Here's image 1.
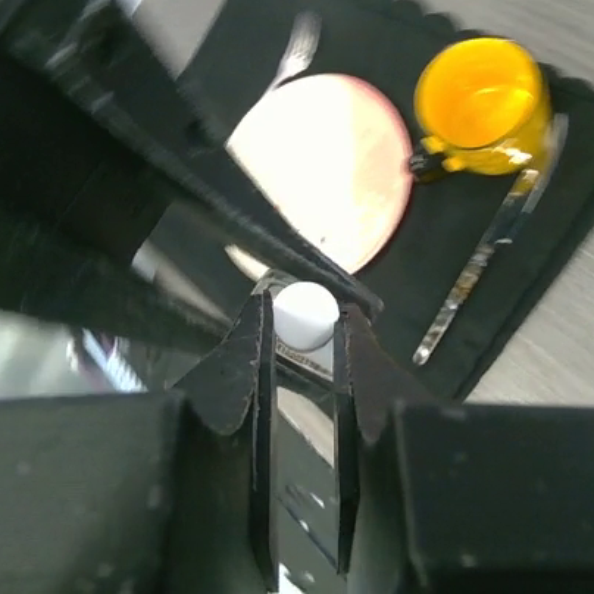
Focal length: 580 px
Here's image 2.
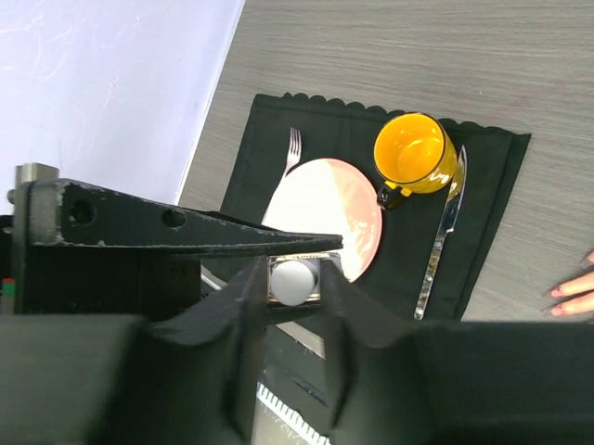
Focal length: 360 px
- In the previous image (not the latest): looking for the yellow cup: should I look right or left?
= right
